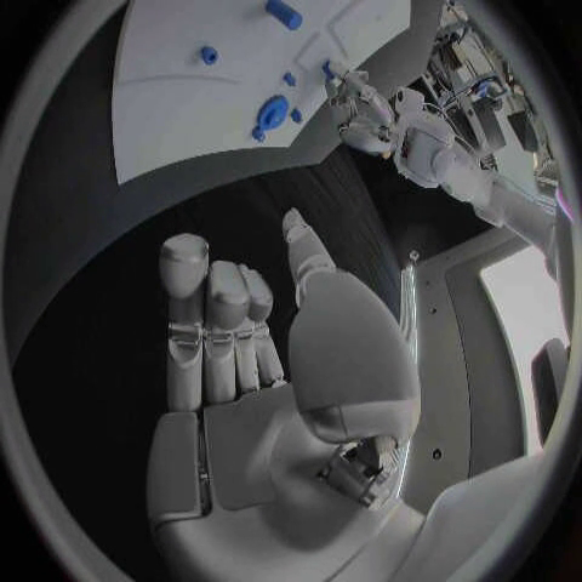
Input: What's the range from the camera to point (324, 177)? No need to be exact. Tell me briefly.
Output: Roughly 1.4m.
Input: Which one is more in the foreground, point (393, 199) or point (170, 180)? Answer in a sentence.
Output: I'd say point (170, 180).
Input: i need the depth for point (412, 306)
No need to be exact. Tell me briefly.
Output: 2.3m, roughly.
